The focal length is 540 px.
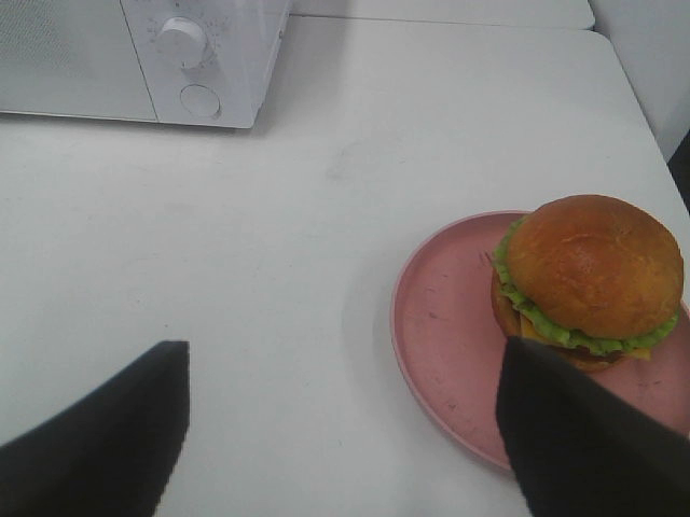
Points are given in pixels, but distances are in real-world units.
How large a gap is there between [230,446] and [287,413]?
4.1 centimetres

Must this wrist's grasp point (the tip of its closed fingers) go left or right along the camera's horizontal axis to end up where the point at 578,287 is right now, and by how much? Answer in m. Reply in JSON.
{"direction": "right", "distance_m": 0.130}

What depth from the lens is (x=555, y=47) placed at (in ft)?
2.116

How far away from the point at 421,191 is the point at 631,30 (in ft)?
1.113

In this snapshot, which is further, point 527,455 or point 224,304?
point 224,304

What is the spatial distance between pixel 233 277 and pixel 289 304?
2.08 inches

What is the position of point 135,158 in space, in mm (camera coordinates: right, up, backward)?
(-199, 75, -514)

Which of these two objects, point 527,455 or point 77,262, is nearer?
point 527,455

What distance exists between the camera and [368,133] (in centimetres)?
54.1

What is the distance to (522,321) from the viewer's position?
333mm

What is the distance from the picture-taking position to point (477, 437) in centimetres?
33.6

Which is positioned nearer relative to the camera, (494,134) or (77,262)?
(77,262)

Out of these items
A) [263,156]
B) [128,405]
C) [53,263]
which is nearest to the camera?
[128,405]

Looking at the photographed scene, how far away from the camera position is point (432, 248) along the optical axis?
41.7cm

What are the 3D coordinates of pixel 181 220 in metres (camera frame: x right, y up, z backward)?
(-0.141, 0.015, -0.466)

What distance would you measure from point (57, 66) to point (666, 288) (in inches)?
19.73

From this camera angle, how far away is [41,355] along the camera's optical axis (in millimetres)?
384

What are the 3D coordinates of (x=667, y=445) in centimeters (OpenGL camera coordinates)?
(4.5, -2.9, -7.6)

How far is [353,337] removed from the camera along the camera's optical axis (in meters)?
0.395

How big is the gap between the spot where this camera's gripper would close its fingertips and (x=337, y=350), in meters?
0.272

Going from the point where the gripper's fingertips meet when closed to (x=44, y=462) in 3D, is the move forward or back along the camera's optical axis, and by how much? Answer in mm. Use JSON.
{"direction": "back", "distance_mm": 49}

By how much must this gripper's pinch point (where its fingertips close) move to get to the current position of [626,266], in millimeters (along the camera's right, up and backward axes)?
(152, 15, -172)

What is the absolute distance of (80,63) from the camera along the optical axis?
47.7cm

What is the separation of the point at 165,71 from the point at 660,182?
459 millimetres

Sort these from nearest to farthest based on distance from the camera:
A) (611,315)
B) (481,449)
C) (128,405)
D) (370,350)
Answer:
(128,405)
(611,315)
(481,449)
(370,350)

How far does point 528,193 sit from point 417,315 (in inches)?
7.06

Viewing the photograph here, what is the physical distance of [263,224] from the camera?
0.463 m
